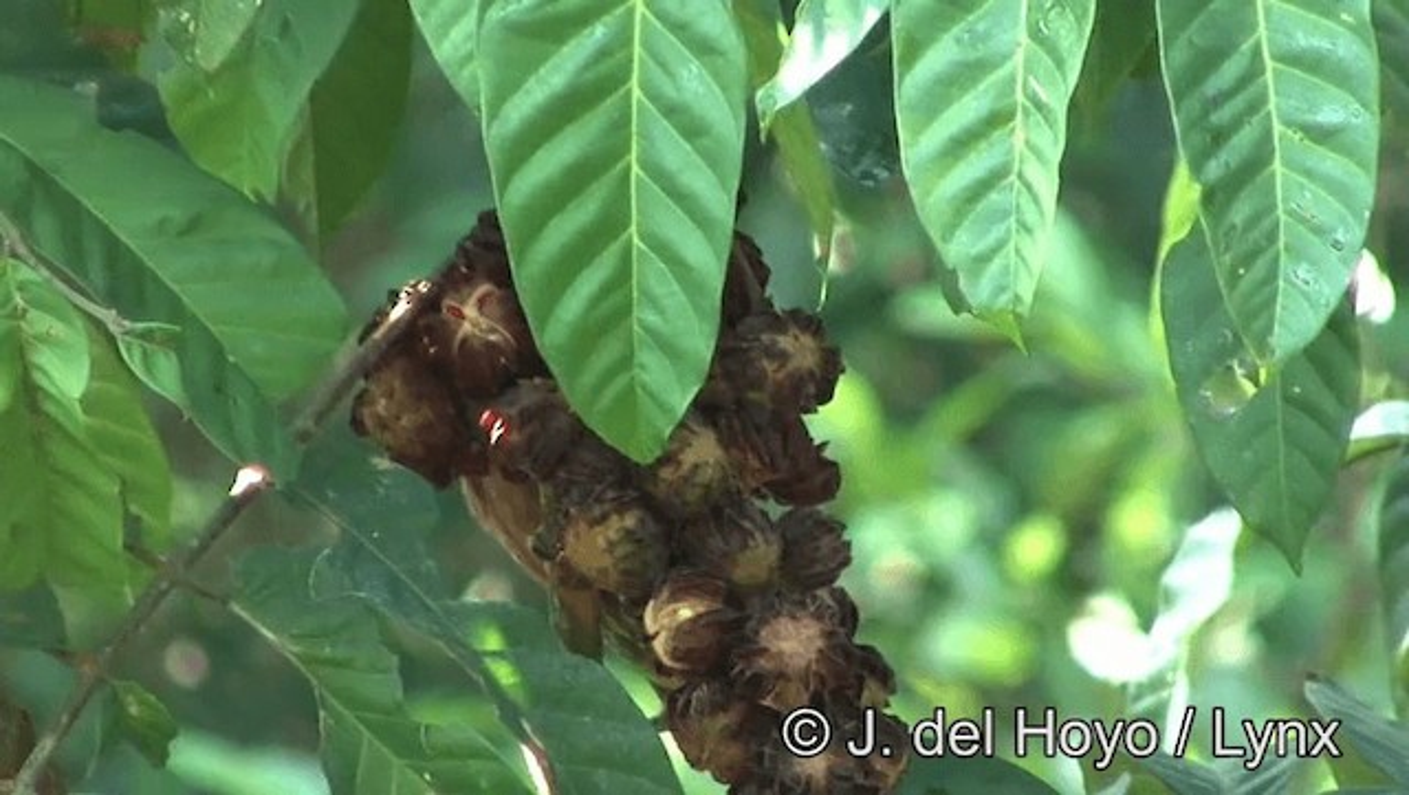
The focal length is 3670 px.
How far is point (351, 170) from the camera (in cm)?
113.1
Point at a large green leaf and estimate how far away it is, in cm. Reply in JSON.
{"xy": [1258, 404], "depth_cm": 99.8}
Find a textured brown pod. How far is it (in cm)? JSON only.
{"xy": [412, 417], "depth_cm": 102.7}
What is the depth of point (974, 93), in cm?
83.4
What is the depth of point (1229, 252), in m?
0.847
